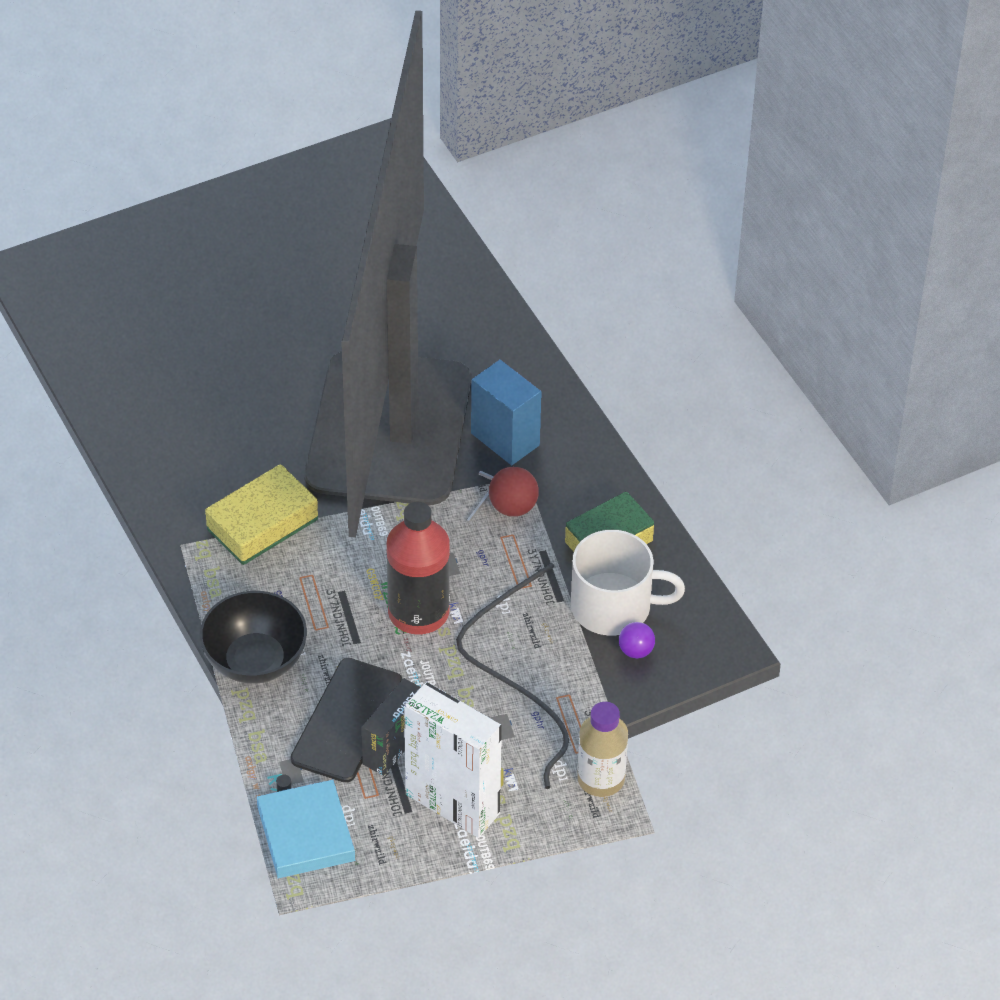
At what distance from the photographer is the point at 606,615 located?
364.1 cm

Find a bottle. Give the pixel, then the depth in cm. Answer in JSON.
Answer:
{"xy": [418, 572], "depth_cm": 358.2}

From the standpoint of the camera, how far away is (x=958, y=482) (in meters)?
4.982

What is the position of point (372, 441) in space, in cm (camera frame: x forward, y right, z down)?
(367.2, -14.1, -6.5)

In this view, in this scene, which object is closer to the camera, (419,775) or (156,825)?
(419,775)

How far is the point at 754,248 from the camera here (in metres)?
5.066

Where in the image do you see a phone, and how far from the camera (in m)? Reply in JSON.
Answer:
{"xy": [343, 720], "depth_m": 3.579}

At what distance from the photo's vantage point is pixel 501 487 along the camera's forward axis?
3.739 meters

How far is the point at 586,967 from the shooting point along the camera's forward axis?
14.525 ft

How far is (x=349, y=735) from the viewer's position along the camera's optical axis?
3.566 meters

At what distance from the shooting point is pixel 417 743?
3.440 m

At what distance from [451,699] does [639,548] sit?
1.183ft

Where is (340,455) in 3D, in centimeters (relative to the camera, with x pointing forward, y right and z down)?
(381.9, -18.4, -5.1)

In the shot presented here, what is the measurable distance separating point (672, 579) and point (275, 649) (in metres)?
0.443

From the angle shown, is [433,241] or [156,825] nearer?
[433,241]

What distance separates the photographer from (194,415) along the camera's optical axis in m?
3.873

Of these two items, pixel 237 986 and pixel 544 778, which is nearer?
pixel 544 778

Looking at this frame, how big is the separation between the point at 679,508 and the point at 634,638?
133.1 cm

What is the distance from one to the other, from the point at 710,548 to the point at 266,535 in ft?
4.292
